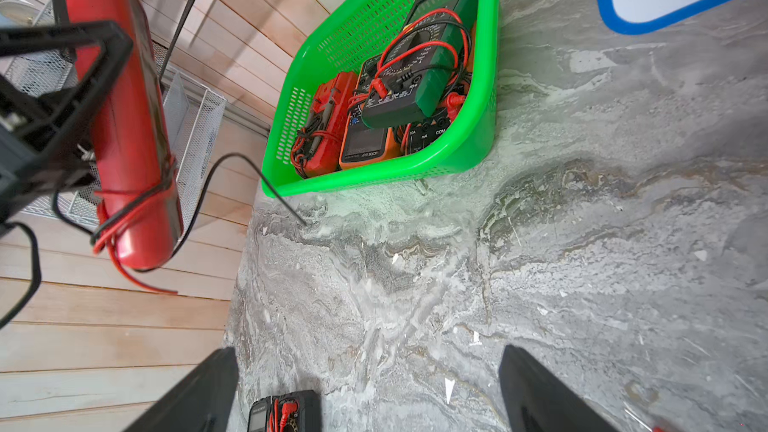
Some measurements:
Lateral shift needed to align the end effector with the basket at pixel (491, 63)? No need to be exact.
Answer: Right: 87 millimeters
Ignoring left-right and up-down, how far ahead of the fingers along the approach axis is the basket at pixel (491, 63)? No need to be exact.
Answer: 167 millimeters
